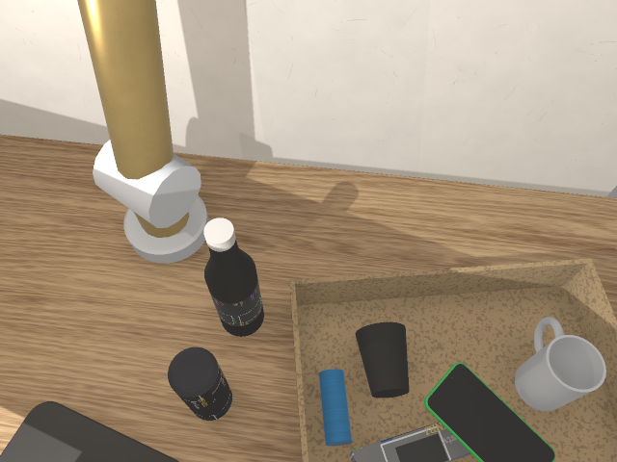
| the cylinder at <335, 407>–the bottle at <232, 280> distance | 20.2 centimeters. |
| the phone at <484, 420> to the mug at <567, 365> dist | 14.2 centimeters. |
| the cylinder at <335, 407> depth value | 61.0 centimeters. |
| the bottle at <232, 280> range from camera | 55.9 centimeters. |
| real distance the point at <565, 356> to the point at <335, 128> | 47.0 centimeters. |
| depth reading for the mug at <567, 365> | 63.8 centimeters. |
